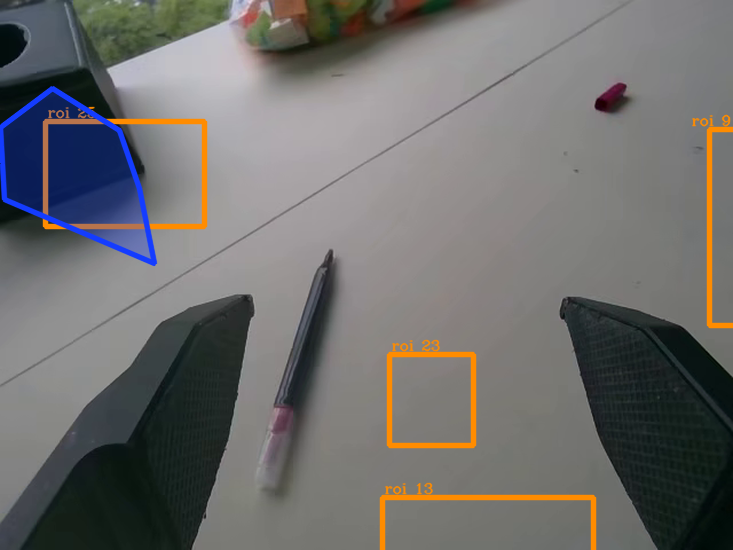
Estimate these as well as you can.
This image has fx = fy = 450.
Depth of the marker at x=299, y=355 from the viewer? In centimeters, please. 22 cm
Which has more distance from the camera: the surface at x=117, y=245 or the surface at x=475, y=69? the surface at x=475, y=69
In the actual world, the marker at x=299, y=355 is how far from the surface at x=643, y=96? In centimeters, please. 32 cm
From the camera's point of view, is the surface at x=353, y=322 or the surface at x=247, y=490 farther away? the surface at x=353, y=322
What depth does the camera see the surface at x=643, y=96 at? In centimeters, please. 34 cm
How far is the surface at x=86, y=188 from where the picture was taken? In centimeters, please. 32 cm
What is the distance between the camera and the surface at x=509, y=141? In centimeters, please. 32 cm
